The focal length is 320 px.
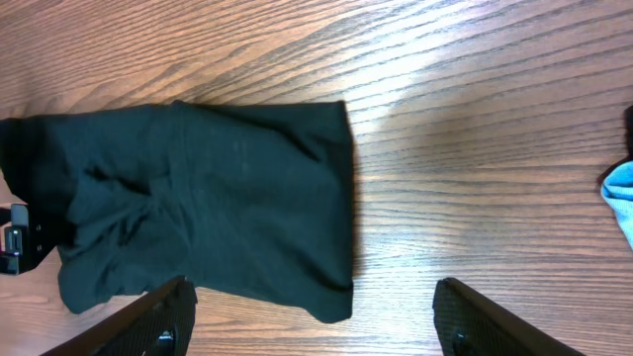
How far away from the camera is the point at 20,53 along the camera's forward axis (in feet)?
1.18

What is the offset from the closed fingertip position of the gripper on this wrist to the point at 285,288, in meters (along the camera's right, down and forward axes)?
(-0.025, 0.065, 0.193)

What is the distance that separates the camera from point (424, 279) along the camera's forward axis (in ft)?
0.90

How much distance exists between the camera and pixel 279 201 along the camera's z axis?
0.895 ft

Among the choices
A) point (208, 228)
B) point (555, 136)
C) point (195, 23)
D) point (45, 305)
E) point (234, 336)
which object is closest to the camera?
point (555, 136)

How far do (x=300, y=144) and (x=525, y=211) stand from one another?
0.17m

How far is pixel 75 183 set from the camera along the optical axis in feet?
1.16

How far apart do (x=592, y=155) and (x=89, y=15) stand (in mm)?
436

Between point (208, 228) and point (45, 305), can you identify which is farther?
point (45, 305)

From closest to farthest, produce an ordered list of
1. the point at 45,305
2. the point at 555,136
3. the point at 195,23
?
the point at 555,136 → the point at 195,23 → the point at 45,305

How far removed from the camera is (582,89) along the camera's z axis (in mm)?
197

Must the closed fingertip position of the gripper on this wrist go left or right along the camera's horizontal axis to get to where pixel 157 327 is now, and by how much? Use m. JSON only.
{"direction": "left", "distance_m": 0.036}

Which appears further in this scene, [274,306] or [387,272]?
[274,306]

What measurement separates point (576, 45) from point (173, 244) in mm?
370

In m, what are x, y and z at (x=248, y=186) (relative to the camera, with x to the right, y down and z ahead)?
(-0.057, 0.009, 0.283)

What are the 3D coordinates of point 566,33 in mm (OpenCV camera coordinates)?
(152, -86, 191)

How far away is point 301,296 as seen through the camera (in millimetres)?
285

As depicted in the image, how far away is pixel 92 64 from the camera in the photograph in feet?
1.07

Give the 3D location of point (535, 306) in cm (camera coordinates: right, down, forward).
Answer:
(17.3, 10.1, 24.7)

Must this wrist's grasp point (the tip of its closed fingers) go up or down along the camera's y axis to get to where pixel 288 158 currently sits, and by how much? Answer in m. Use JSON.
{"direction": "up", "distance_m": 0.049}

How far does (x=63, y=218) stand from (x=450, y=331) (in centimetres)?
42.6

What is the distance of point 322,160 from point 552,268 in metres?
0.19

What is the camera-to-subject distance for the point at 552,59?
197mm

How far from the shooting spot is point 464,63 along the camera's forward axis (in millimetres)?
214

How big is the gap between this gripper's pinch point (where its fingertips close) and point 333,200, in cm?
16.2

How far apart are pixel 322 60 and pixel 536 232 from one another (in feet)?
0.66

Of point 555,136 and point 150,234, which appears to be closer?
point 555,136
